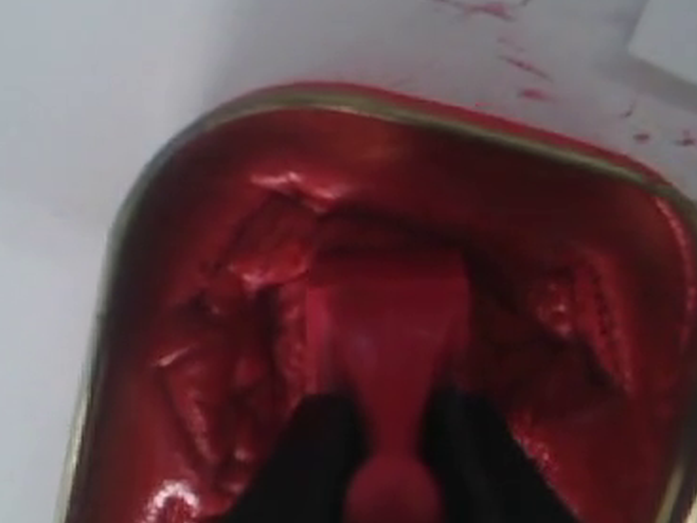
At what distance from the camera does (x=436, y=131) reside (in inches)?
4.99

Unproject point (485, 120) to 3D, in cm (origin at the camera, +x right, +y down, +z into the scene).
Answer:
(2.0, -2.0, 13.2)

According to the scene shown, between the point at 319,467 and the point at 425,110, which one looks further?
the point at 425,110

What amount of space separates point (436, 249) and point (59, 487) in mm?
75

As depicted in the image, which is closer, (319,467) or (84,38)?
(319,467)

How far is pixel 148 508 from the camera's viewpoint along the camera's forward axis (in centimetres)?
14.1

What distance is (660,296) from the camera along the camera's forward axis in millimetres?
134

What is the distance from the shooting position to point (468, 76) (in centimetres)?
13.5

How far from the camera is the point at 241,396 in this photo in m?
0.136

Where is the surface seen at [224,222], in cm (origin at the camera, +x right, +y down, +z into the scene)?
(-1.8, -0.6, 13.3)

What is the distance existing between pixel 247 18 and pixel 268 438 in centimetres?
6.1

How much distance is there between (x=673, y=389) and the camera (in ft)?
0.458

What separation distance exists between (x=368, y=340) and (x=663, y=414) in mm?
56

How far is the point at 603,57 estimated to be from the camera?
0.439ft

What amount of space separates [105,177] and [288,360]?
0.131 feet

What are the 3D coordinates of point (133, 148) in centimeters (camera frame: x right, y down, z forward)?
(-3.2, -1.7, 14.1)

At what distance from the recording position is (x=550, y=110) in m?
0.136

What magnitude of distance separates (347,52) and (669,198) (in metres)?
0.051

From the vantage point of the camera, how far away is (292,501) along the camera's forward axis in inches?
3.54
